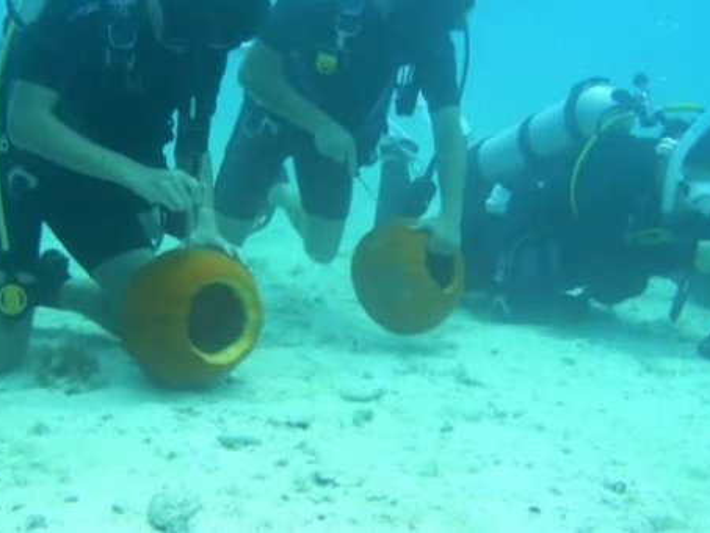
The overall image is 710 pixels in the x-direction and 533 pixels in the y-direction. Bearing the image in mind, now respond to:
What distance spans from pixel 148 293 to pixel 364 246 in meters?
1.99

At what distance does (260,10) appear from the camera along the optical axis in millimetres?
4016

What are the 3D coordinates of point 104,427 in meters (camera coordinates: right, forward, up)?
(-1.13, 3.83, -0.72)

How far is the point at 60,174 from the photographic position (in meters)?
4.75

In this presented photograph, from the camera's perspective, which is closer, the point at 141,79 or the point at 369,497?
the point at 369,497

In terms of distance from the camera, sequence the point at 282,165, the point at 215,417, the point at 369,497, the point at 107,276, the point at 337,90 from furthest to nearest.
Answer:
1. the point at 282,165
2. the point at 337,90
3. the point at 107,276
4. the point at 215,417
5. the point at 369,497

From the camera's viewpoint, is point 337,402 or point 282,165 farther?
point 282,165

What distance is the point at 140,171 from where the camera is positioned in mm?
4092

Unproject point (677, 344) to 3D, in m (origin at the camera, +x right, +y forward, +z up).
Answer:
(2.50, 6.78, -0.60)

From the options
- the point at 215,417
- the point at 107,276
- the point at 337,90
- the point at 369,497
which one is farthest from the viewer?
the point at 337,90

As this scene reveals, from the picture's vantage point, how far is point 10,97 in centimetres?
431

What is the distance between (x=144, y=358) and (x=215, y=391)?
1.42 feet

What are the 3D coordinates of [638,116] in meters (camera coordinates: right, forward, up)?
(2.19, 6.74, 1.16)

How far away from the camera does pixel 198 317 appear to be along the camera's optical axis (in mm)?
4632

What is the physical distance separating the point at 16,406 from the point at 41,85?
1.56 metres

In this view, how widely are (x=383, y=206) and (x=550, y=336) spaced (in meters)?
1.81

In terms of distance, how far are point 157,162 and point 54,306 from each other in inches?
42.8

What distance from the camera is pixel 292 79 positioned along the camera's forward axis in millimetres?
6069

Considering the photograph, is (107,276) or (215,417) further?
(107,276)

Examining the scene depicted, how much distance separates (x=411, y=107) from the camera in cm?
614

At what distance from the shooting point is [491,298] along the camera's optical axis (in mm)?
7298

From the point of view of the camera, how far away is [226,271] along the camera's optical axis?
4308 mm

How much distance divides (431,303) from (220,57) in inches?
84.6
